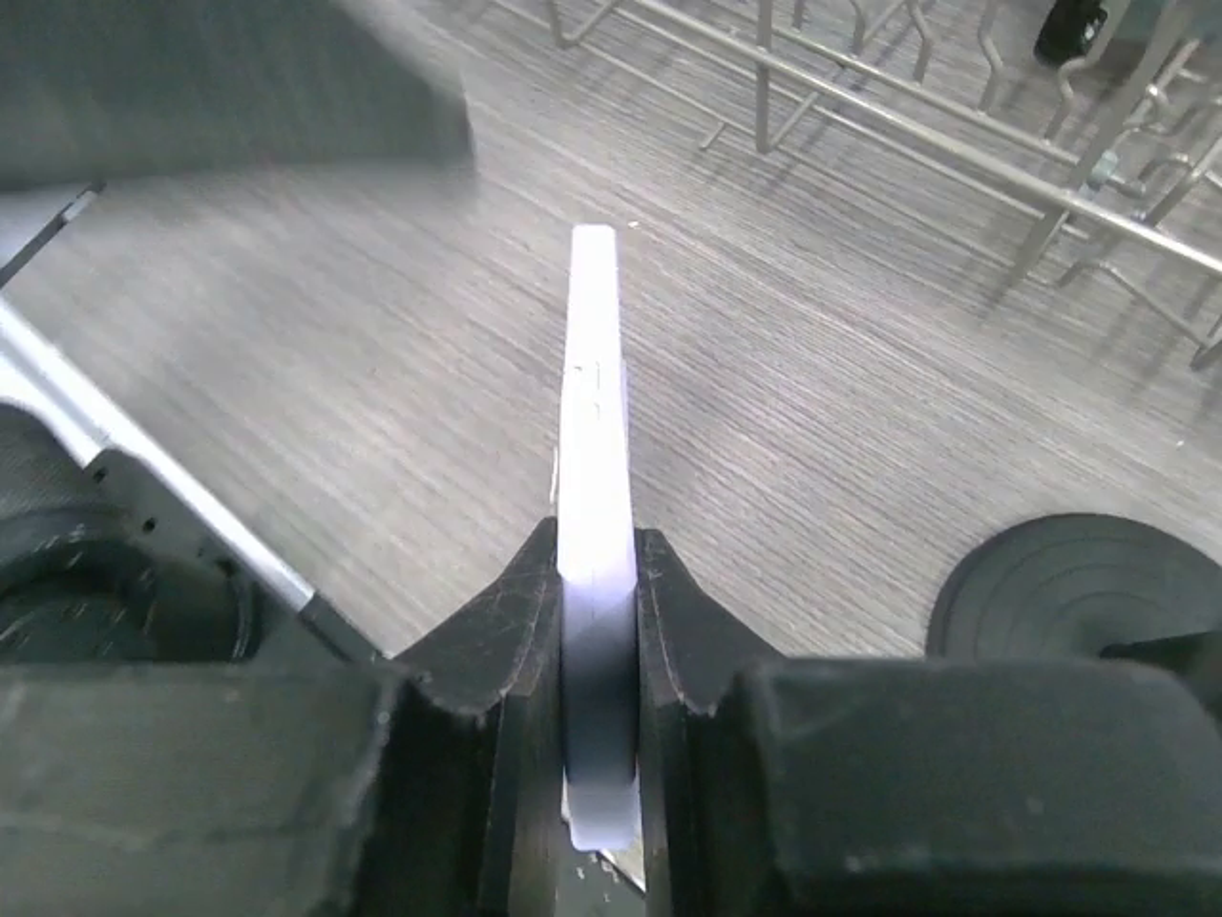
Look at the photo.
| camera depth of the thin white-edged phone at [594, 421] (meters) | 0.14 |
